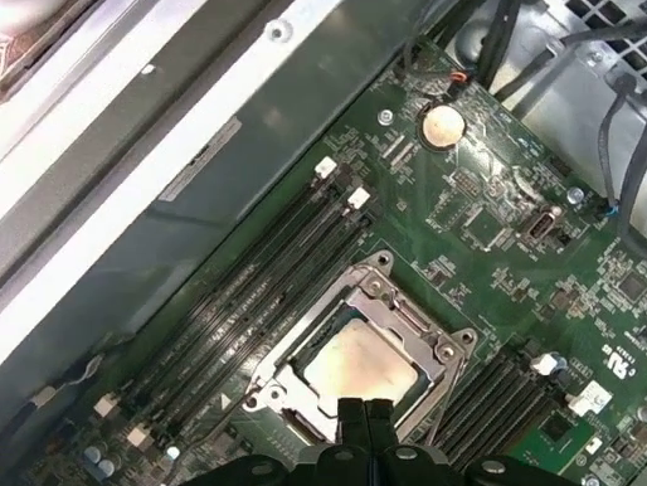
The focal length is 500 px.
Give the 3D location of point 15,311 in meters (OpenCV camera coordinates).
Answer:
(-0.058, 0.013, 0.095)

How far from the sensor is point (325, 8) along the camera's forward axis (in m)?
0.095

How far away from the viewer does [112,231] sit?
9.5cm

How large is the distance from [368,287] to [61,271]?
0.159 m

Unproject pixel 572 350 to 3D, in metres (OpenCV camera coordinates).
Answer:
(0.122, 0.053, 0.242)

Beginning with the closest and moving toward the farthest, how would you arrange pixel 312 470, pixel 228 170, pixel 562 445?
1. pixel 312 470
2. pixel 228 170
3. pixel 562 445

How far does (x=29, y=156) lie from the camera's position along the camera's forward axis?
0.271m

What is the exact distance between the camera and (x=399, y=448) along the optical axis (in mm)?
118

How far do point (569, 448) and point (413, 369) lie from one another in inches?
2.87

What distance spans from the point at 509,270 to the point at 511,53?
0.115 metres

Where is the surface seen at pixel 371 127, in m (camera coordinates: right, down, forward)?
(0.024, -0.056, 0.243)

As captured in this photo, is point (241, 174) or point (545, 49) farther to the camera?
point (545, 49)

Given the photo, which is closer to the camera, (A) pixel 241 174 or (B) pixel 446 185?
(A) pixel 241 174

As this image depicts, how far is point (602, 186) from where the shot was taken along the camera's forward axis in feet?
0.830

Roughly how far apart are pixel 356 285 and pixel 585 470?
145mm

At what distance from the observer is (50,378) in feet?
0.642

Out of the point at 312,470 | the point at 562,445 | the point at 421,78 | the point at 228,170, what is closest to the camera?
the point at 312,470

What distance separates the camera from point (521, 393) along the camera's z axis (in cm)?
23.8

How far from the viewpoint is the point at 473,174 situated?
243mm

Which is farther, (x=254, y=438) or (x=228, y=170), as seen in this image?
(x=254, y=438)

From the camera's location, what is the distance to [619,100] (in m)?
0.253

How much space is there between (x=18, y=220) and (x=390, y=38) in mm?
167

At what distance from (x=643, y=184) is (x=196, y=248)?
0.227 meters
